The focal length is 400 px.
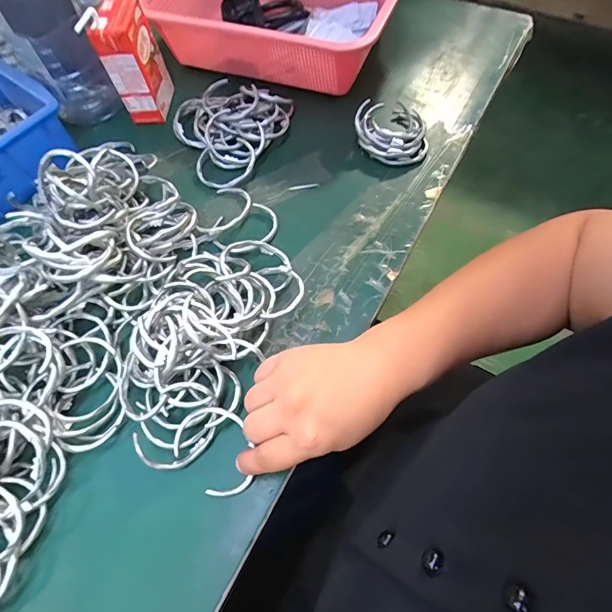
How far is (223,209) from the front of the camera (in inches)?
16.74

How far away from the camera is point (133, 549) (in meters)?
0.293

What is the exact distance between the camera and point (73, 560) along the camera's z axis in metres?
0.291

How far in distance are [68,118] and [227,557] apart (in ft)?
1.679

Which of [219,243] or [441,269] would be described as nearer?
[219,243]

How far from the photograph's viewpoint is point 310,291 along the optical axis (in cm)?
37.5

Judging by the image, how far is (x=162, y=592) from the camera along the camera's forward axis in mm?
281

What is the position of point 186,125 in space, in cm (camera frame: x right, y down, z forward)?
(-14.1, -21.3, 47.6)

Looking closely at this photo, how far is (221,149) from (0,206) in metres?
0.240

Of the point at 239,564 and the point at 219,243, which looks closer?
the point at 239,564

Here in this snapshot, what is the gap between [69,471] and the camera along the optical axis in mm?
312

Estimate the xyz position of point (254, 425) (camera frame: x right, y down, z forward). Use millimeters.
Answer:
(-35, 81, 272)

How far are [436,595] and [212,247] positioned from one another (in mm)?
326

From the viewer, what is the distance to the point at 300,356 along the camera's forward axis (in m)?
0.281

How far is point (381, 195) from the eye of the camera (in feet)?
1.373

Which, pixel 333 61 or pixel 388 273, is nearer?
pixel 388 273

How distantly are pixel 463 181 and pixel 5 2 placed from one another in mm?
1225

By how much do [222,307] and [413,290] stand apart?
2.807 feet

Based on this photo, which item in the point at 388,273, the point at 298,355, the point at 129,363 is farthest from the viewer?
the point at 388,273

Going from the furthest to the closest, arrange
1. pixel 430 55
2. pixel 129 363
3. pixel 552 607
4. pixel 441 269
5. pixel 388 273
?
pixel 441 269 > pixel 430 55 > pixel 388 273 > pixel 129 363 > pixel 552 607

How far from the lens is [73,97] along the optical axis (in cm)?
48.3

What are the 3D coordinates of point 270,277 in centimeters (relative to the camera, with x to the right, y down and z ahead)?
(-3.4, -2.7, 38.4)

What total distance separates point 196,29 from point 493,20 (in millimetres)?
382
